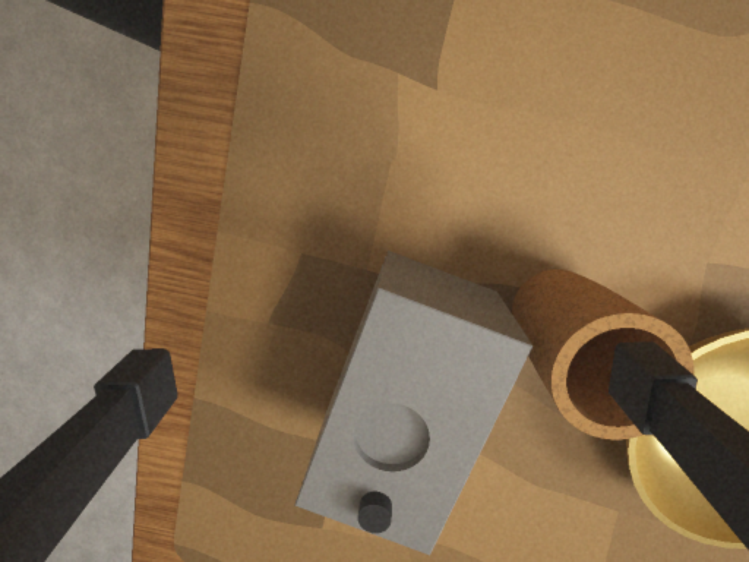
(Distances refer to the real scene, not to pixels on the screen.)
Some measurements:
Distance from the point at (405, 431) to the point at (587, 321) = 3.0 inches
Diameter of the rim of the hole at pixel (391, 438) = 1.1 inches
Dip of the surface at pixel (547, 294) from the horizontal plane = 88 degrees
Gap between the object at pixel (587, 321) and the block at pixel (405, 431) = 0.3 inches
